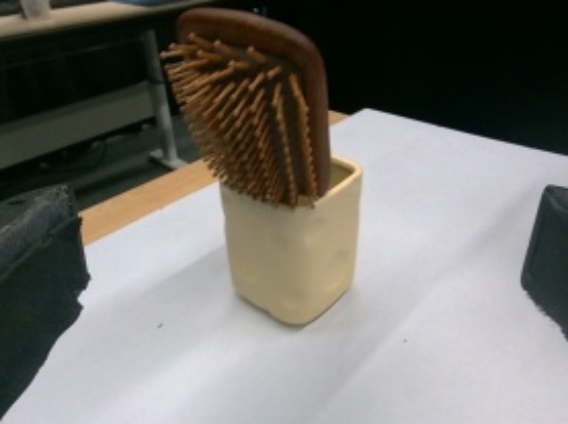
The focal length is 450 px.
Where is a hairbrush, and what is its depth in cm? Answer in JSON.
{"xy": [245, 68], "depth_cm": 20.9}
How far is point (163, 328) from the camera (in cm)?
34.3
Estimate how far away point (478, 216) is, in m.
0.455
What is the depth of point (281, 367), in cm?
30.9
